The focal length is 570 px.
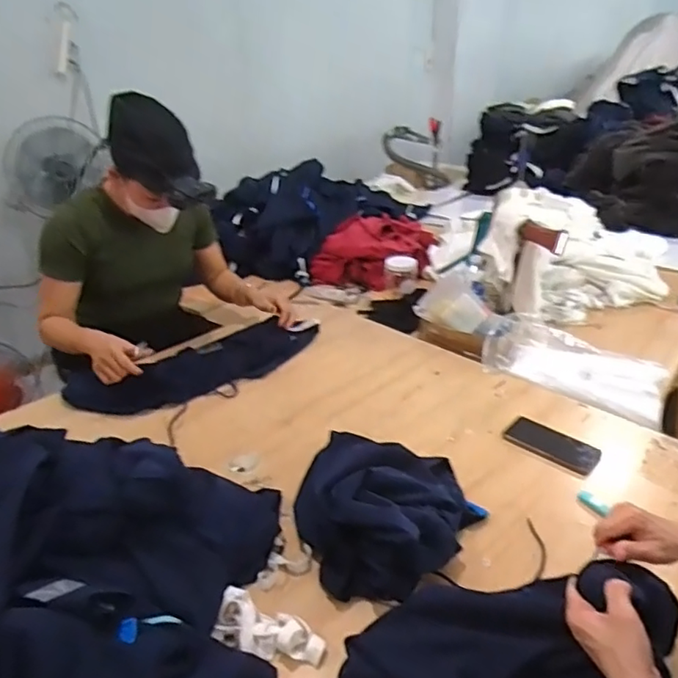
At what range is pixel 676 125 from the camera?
2.193 m

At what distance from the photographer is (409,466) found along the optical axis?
0.967 metres

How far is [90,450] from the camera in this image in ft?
2.468

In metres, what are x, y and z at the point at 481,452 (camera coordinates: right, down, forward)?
(0.265, 0.211, 1.061)

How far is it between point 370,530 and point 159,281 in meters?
0.948

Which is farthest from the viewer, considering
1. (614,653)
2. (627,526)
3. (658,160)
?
(658,160)

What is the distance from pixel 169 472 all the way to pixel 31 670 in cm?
25.2

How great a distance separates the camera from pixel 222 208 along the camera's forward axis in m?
2.005

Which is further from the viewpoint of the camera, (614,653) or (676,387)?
(676,387)

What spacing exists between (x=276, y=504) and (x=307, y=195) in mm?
1311

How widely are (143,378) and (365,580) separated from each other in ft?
2.353

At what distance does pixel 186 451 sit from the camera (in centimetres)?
111.4

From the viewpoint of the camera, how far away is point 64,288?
51.73 inches

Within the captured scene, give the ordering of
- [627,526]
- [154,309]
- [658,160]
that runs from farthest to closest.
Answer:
[658,160], [154,309], [627,526]

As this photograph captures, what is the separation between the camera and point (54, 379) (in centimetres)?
210.8

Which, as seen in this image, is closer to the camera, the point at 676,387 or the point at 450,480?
the point at 450,480

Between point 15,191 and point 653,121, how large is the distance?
2.725m

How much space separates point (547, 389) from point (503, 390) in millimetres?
92

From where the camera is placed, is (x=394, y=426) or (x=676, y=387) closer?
(x=394, y=426)

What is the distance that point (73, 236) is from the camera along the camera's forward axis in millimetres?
1286

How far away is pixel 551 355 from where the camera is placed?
126.8 centimetres

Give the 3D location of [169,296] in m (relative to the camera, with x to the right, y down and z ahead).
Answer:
(-0.449, -0.114, 1.514)

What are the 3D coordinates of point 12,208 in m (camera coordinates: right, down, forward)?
(-1.194, -0.477, 2.090)
